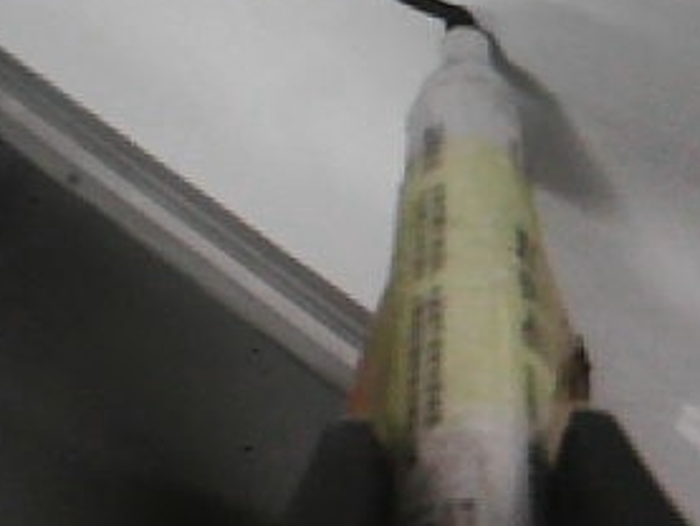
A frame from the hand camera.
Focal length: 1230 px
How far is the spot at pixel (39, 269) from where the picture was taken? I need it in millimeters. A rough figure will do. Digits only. 1239
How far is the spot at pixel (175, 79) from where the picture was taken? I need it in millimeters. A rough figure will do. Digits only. 223
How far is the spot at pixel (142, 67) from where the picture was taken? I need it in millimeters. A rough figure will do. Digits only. 227
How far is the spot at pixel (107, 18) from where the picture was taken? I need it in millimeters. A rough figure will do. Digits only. 226
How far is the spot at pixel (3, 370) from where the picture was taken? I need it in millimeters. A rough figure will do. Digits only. 1228
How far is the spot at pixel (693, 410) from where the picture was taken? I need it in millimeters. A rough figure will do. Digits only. 183
